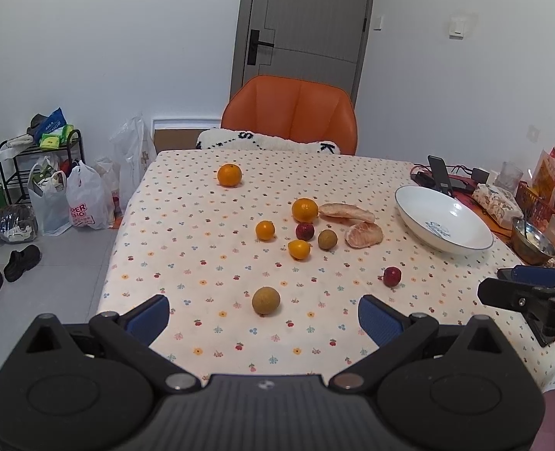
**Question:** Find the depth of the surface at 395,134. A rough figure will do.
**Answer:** Looks like 152 centimetres.

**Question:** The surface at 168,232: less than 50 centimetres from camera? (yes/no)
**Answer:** Yes

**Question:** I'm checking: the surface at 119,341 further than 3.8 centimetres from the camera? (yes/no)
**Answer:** Yes

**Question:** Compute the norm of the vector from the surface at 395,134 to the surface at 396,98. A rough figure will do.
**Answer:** That's roughly 22 centimetres.

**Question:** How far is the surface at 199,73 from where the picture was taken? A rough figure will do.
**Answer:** Roughly 155 centimetres.

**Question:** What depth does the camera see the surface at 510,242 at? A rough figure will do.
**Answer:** That's 50 centimetres.

